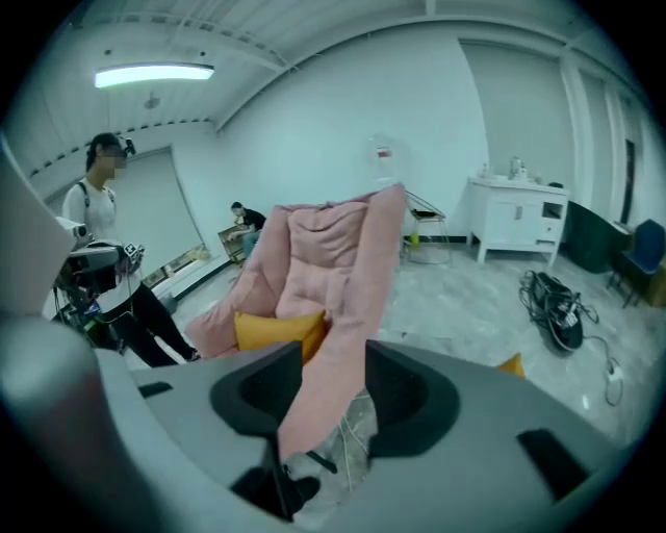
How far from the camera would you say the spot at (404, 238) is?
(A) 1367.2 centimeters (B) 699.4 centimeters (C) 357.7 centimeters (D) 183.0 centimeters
(D) 183.0 centimeters
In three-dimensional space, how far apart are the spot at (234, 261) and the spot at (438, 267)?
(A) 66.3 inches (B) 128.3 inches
(B) 128.3 inches
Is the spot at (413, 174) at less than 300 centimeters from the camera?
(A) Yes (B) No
(A) Yes
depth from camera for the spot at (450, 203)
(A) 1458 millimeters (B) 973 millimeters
(A) 1458 millimeters
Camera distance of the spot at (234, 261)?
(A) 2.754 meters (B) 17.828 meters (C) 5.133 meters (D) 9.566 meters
(A) 2.754 meters
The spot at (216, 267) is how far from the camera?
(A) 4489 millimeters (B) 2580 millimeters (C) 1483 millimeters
(B) 2580 millimeters
